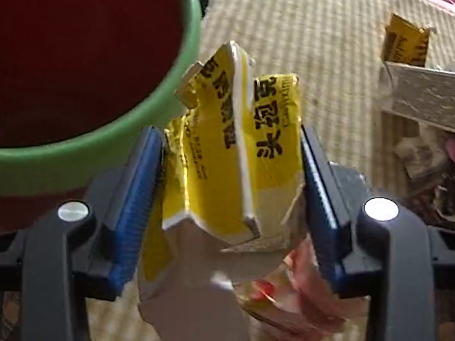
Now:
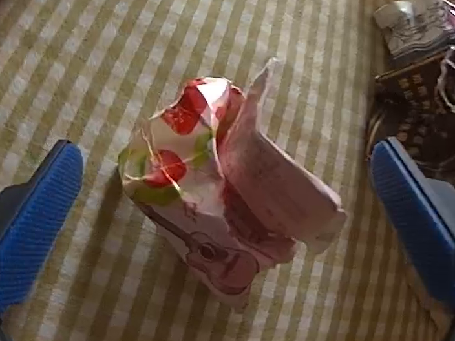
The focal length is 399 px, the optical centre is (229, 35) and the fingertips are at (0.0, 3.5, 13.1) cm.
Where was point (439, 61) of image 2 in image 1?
[435, 187]
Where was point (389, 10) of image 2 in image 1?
[405, 145]
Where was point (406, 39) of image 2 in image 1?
[418, 166]
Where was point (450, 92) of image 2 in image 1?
[444, 206]
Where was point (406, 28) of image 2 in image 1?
[416, 159]
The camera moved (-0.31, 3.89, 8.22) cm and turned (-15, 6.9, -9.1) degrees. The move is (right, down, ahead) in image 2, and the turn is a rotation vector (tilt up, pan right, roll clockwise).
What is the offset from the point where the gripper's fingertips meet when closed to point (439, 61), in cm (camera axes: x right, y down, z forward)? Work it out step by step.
Same point in image 1: (435, 187)
Lens distortion: too large to triangulate
Depth ≈ 15.8 cm
Right of the camera ≈ 9.2 cm
Down from the camera ≈ 1.1 cm
From the fingertips = (right, down, depth) - fingertips = (9.2, 1.1, 15.8) - (0.0, 3.5, 13.1) = (9.2, -2.4, 2.7) cm
Is that point where the fingertips would close? no
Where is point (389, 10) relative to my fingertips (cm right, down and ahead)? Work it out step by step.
Same point in image 1: (405, 145)
Lens distortion: too large to triangulate
Depth ≈ 20.9 cm
Right of the camera ≈ 8.9 cm
Down from the camera ≈ -1.4 cm
From the fingertips = (right, down, depth) - fingertips = (8.9, -1.4, 20.9) - (0.0, 3.5, 13.1) = (8.9, -4.9, 7.8) cm
Is that point where the fingertips would close? no
